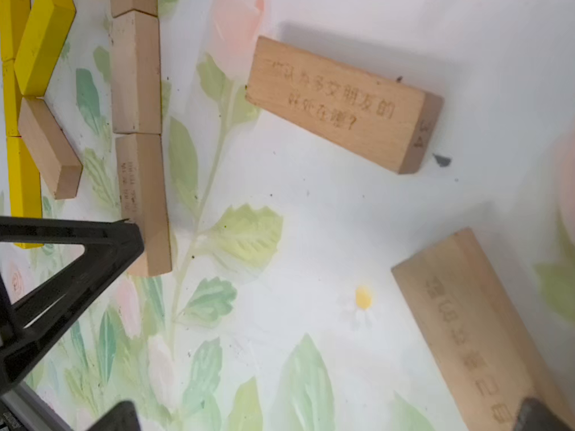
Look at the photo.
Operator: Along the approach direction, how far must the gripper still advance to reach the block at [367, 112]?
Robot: ~2.4 inches
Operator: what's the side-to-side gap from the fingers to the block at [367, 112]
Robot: 0.5 inches right
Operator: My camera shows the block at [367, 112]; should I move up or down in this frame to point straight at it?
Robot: up
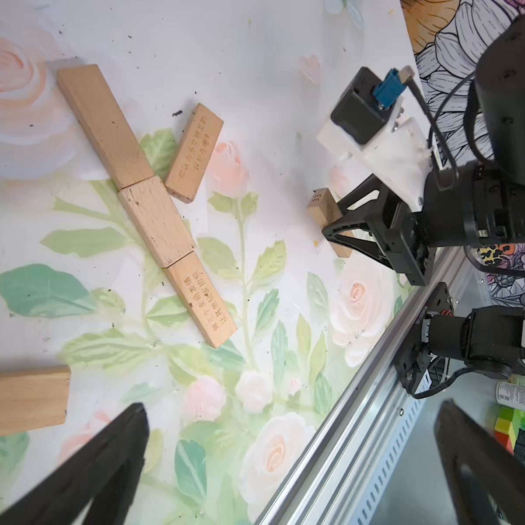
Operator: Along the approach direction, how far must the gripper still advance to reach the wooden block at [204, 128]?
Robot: ~7.9 inches
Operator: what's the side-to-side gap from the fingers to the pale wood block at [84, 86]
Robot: 5.4 inches left
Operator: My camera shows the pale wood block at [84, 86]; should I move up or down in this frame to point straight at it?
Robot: up
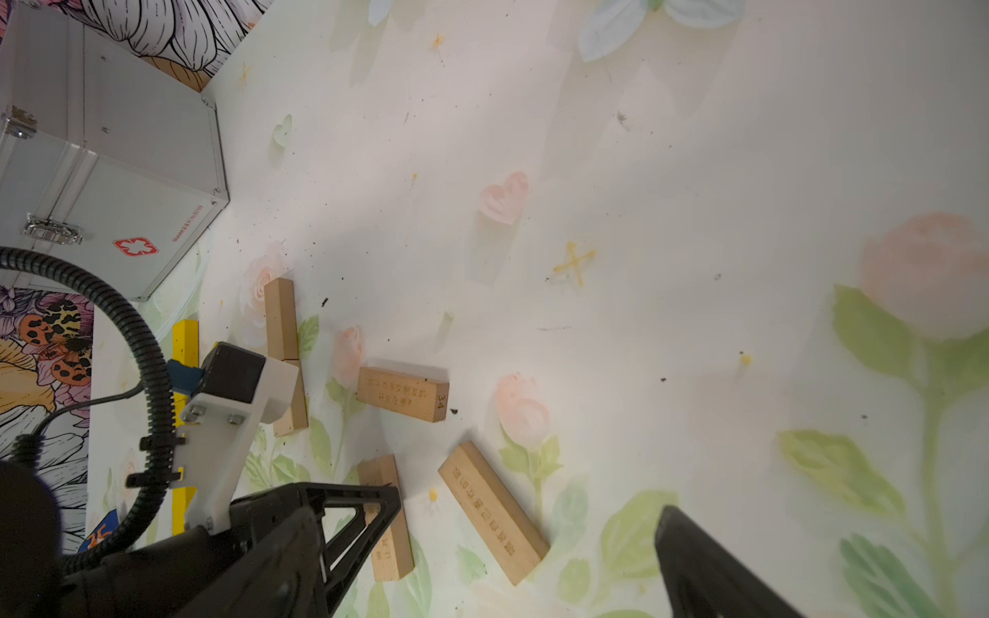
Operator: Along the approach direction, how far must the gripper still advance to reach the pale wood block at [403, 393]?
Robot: ~5.3 inches
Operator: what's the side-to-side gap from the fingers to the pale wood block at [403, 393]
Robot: 2.3 inches left
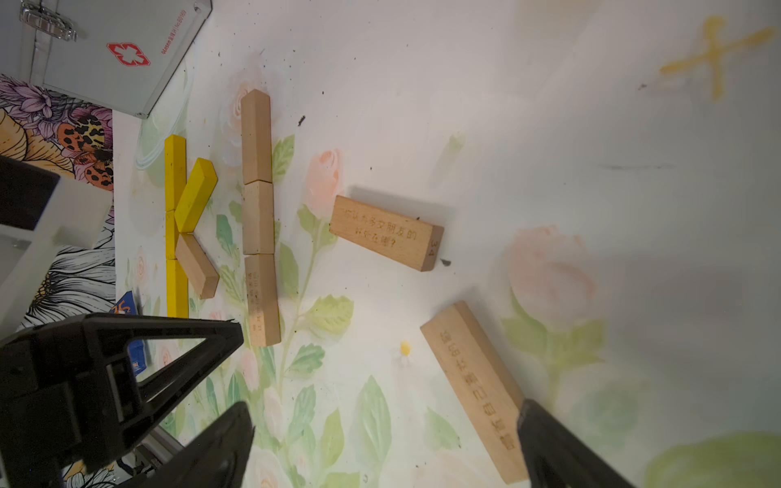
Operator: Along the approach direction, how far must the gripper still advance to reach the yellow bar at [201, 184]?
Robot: ~9.6 inches
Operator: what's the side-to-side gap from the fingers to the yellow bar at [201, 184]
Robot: 8.1 inches left
